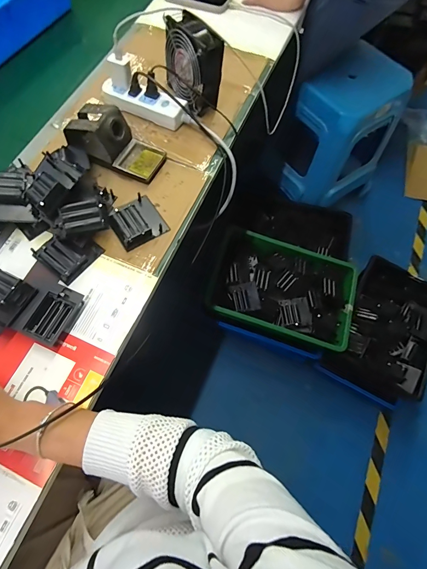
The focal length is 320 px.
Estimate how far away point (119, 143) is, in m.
0.501
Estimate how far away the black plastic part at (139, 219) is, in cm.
50.6
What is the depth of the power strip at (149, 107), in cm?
60.4
